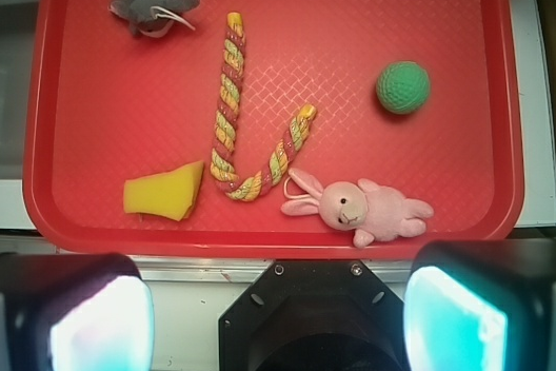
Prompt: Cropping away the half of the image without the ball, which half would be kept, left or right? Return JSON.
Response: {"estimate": "right"}

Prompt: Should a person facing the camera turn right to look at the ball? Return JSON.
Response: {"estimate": "no"}

